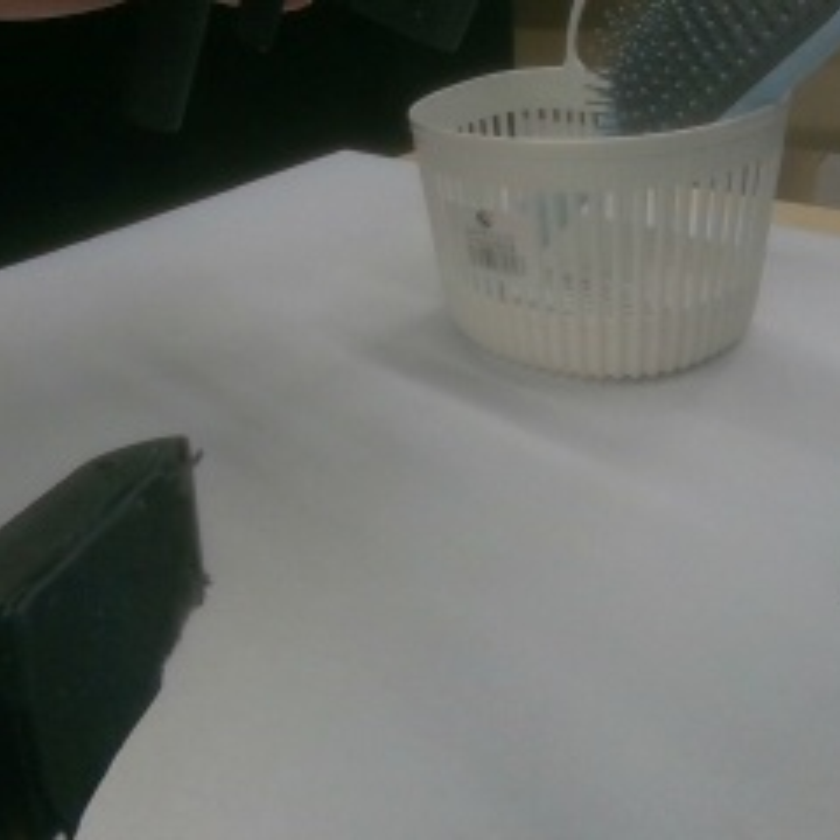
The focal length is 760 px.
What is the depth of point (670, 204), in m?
0.280
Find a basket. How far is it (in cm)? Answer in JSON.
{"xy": [600, 232], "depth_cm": 28.6}
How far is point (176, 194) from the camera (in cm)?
67.9
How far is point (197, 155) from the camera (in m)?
0.690
